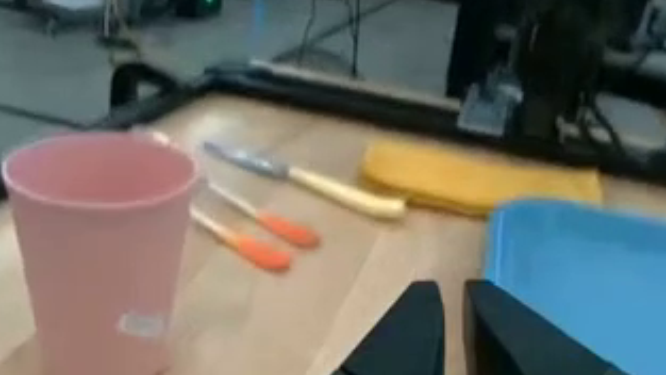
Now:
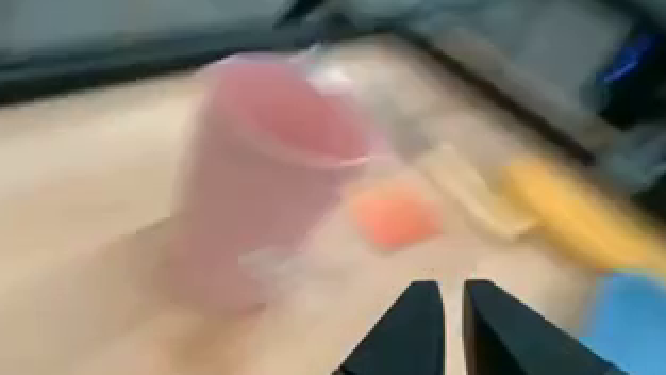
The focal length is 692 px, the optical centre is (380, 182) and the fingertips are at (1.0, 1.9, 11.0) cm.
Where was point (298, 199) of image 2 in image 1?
[150, 246]
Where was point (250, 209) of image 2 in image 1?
[98, 274]
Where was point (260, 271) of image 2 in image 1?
[152, 335]
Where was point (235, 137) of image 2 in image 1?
[46, 210]
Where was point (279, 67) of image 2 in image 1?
[76, 135]
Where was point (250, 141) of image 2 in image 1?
[61, 209]
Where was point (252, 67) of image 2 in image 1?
[46, 147]
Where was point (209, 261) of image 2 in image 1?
[89, 345]
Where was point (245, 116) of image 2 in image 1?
[54, 193]
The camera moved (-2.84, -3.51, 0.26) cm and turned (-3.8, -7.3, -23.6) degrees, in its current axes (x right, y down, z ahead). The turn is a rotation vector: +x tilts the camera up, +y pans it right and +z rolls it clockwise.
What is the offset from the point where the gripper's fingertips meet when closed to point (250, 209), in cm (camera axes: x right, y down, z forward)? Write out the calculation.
In image 1: (98, 274)
Lens distortion: small
Without the rotation = (98, 274) rotated by (3.8, 7.3, 23.6) degrees = (191, 128)
Parallax in y = 128 - 209 = -81 px
Pixels from centre = 128 - 182 = -54 px
Depth = (focal length * move down - pixels from centre * move ahead) / parallax = (692 * (-3.51) - (-54) * 0.26) / (-81) = (-2428.92 - (-14.04)) / (-81) = -2414.88 / (-81) = 29.8 cm
Right of the camera = (x - centre x) * depth / focal length = (250 - 380) * 29.8 / 692 = -5.6 cm
Down from the camera = (y - centre y) * depth / focal length = (209 - 182) * 29.8 / 692 = 1.2 cm
From the fingertips = (right, down, depth) - fingertips = (-5.6, 1.2, 29.8) - (1.0, 1.9, 11.0) = (-6.6, -0.7, 18.8) cm
Would closing now pinch that exact spot? no
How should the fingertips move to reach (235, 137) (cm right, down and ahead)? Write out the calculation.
In image 1: (46, 210)
Lens distortion: small
Without the rotation = (46, 210) rotated by (3.8, 7.3, 23.6) degrees = (170, 52)
Parallax in y = 52 - 137 = -85 px
Pixels from centre = 52 - 182 = -130 px
Depth = (focal length * move down - pixels from centre * move ahead) / parallax = (692 * (-3.51) - (-130) * 0.26) / (-85) = (-2428.92 - (-33.8)) / (-85) = -2395.12 / (-85) = 28.2 cm
Right of the camera = (x - centre x) * depth / focal length = (235 - 380) * 28.2 / 692 = -5.9 cm
Down from the camera = (y - centre y) * depth / focal length = (137 - 182) * 28.2 / 692 = -1.8 cm
From the fingertips = (right, down, depth) - fingertips = (-5.9, -1.8, 28.2) - (1.0, 1.9, 11.0) = (-6.9, -3.7, 17.2) cm
Would closing now pinch that exact spot? no
